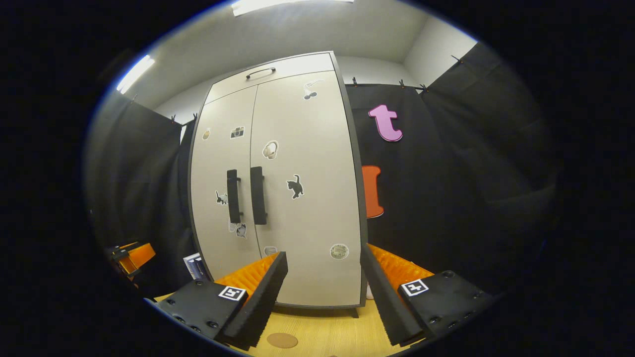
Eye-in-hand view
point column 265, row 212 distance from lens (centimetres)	34.8
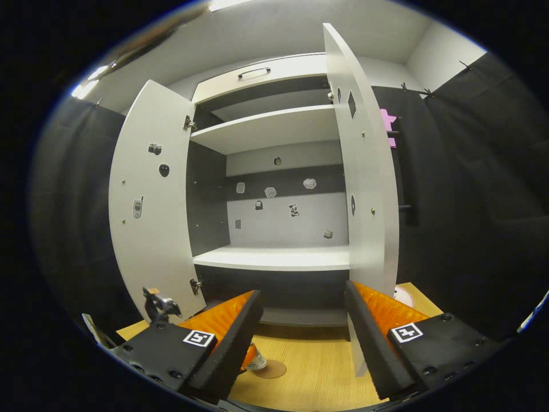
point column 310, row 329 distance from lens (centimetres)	48.6
